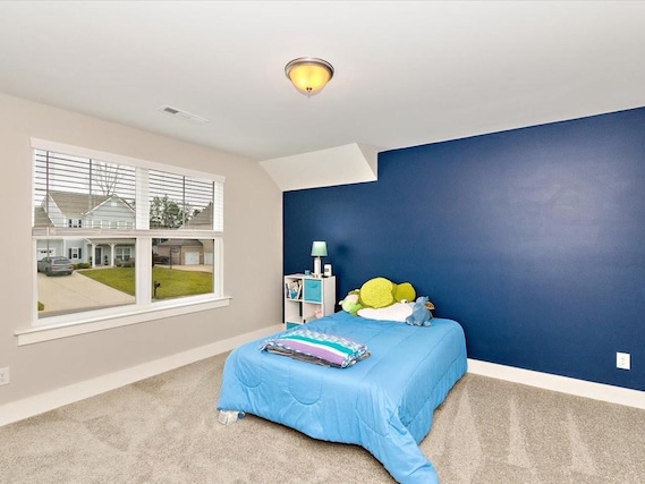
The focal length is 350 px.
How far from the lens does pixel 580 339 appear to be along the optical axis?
9.49 ft

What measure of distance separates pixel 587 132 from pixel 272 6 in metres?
2.76

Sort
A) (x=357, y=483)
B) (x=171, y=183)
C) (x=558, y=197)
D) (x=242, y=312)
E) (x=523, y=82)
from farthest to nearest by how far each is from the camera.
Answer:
(x=242, y=312) → (x=171, y=183) → (x=558, y=197) → (x=523, y=82) → (x=357, y=483)

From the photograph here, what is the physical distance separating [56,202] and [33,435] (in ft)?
5.55

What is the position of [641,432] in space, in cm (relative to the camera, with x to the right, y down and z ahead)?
(213, 127, 229)

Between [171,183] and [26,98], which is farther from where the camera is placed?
[171,183]

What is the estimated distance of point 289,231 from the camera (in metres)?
4.81

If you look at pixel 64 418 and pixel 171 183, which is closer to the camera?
pixel 64 418

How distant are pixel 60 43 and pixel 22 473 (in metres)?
2.36

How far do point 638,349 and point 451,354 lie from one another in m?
1.41

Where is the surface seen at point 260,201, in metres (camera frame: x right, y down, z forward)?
(-0.81, -0.53, 4.52)

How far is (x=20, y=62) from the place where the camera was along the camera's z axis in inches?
81.3

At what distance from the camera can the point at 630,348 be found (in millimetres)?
2711

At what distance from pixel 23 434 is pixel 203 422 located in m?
1.15

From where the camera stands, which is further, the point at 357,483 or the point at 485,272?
the point at 485,272

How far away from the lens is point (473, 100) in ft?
8.38

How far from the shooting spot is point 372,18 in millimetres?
1631

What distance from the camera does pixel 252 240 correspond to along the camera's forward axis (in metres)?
4.40

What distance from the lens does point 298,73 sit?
1.99 metres

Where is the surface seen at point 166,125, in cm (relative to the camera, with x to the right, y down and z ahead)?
(-140, -105, 312)

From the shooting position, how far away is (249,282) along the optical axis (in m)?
4.38

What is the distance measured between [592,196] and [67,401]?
454 centimetres

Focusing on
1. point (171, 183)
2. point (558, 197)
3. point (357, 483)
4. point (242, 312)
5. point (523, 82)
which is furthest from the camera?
point (242, 312)
